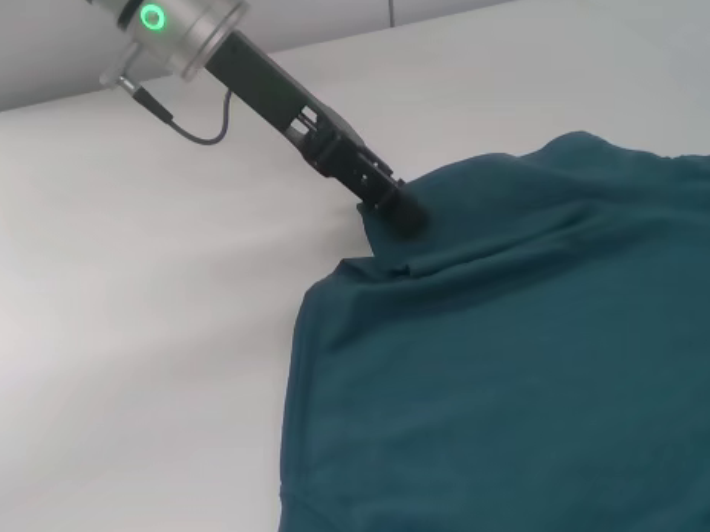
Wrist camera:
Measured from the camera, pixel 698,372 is 441 millimetres away.
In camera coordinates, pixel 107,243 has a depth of 595 millimetres.
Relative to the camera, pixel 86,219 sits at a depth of 623 millimetres.
